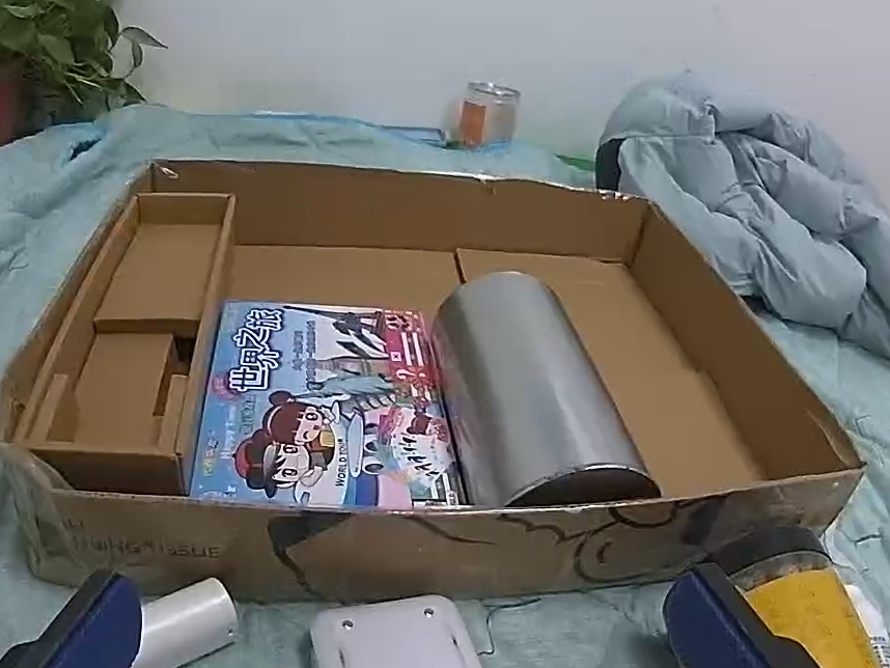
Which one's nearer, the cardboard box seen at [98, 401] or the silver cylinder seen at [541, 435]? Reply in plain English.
Between the cardboard box seen at [98, 401] and the silver cylinder seen at [541, 435], the one closer to the camera is the silver cylinder.

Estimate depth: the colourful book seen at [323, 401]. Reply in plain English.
The distance from the camera to the colourful book seen at [323, 401] comes out to 33.7 centimetres.

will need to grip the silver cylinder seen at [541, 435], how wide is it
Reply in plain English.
For the silver cylinder seen at [541, 435], the width is 7.8 centimetres.

